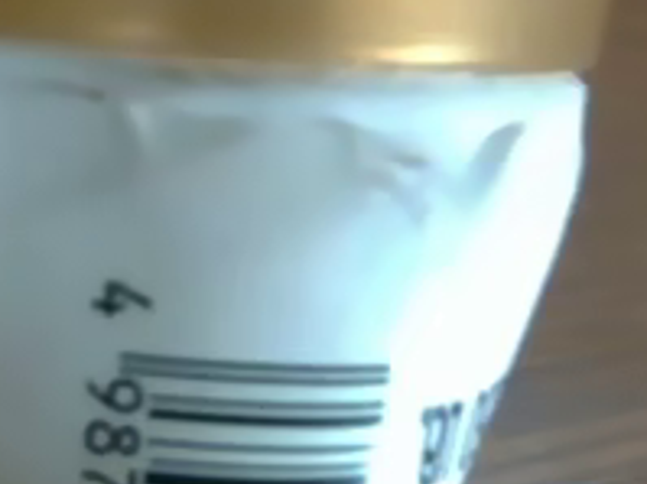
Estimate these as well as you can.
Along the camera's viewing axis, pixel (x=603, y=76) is 22.1 cm out.
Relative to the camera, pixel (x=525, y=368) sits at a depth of 22.2 cm.
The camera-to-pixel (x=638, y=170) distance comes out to 23.2 cm.
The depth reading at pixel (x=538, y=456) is 22.9 cm.
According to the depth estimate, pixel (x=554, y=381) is 22.8 cm from the camera.
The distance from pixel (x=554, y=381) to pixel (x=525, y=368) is 1.0 cm.
